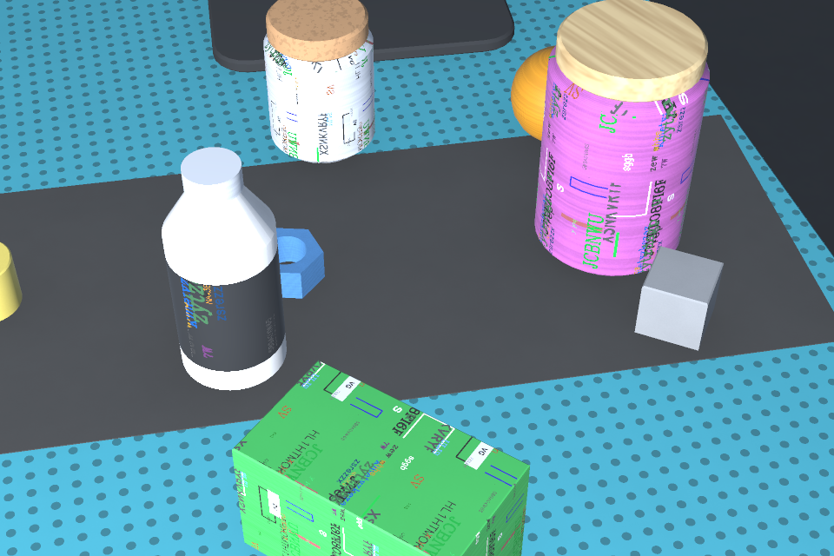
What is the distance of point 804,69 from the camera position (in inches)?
99.91

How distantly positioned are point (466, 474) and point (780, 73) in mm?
2072

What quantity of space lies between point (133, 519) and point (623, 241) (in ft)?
1.033

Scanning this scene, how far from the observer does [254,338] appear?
2.388ft

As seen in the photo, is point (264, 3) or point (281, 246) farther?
point (264, 3)

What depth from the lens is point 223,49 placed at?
3.187ft

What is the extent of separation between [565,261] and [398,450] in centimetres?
23.0

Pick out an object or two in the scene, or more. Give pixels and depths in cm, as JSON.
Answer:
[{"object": "bottle", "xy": [224, 274], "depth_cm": 69.0}]

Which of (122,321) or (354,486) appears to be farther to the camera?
(122,321)

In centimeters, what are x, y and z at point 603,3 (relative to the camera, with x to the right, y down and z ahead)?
(10.5, -15.5, 77.2)

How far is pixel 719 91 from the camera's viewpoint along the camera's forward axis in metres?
2.485

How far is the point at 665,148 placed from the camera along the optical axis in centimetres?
74.8

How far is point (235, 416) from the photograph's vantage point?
73.5cm

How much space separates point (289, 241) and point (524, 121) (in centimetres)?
18.1

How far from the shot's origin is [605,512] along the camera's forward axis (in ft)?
2.267

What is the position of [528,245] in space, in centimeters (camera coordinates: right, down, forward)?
(6.8, -2.0, 83.6)

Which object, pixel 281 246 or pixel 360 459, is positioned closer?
pixel 360 459

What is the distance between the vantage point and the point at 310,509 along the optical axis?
618 mm
